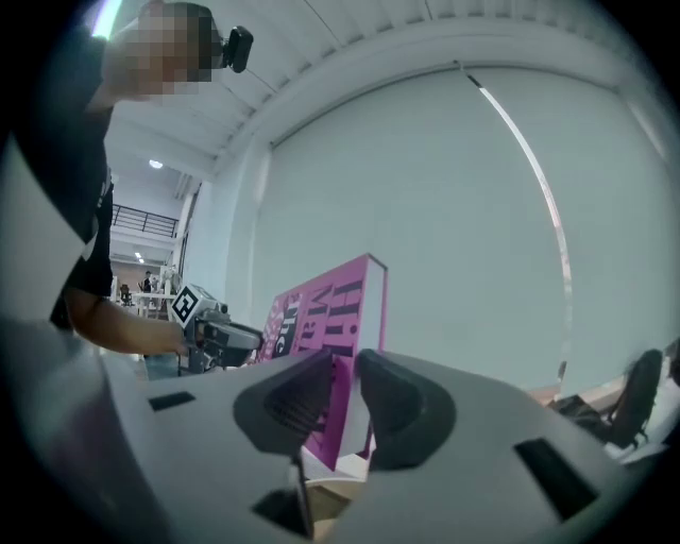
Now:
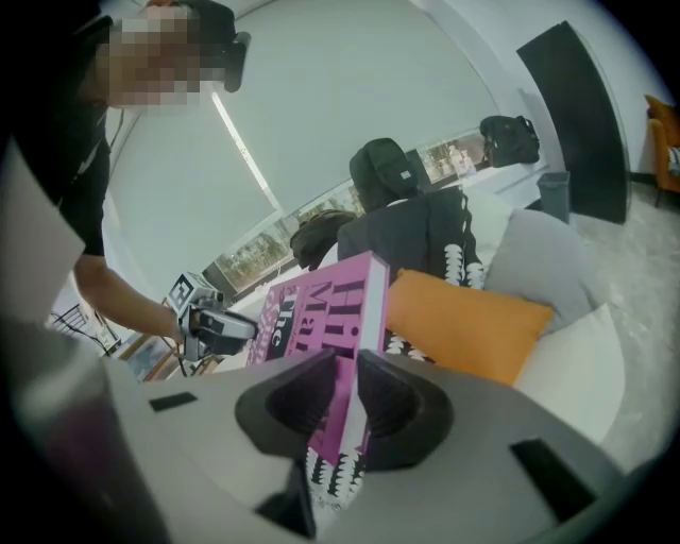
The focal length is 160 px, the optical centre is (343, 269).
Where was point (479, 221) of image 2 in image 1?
out of view
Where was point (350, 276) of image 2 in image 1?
moved
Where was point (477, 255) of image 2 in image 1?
out of view
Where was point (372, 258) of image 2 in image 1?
moved
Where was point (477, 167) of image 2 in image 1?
out of view
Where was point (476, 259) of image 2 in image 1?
out of view
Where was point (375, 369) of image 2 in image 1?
on the gripper
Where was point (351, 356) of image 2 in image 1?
on the gripper
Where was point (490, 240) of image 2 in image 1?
out of view
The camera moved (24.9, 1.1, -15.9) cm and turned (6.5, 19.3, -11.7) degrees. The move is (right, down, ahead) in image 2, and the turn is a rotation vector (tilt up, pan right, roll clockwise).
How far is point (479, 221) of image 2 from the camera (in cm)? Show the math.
Same point in image 1: out of view, so can't triangulate
Estimated depth: about 31.5 cm
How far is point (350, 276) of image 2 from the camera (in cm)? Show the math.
Same point in image 1: it moved, so can't triangulate
Estimated depth: about 13.5 cm
